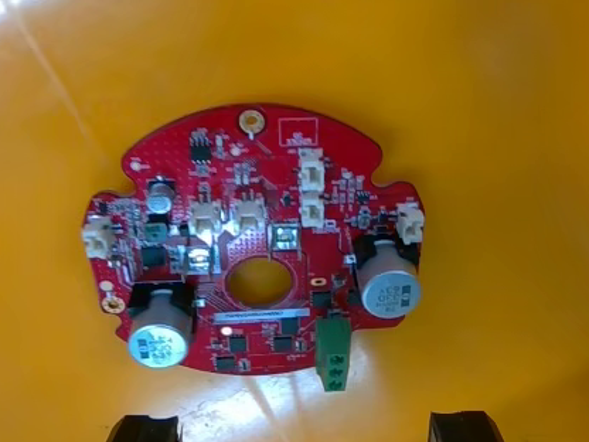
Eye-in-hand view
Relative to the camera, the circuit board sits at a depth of 15.1 centimeters.
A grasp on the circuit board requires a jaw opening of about 9.0 centimeters.
